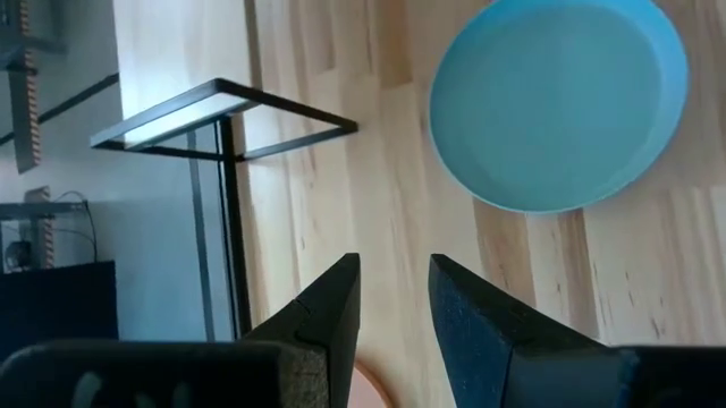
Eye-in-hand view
Please report the left/right offset of the pale blue-green plate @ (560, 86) from the gripper. Answer in millimeters.
151 right
Is the pale blue-green plate beyond where the jaws end up after a 300 mm advance along their pointing direction? (yes/no)
No.
In the wrist camera's image, what's the vertical gap between the pale blue-green plate and the gripper's pointing direction in millimeters?
46 up
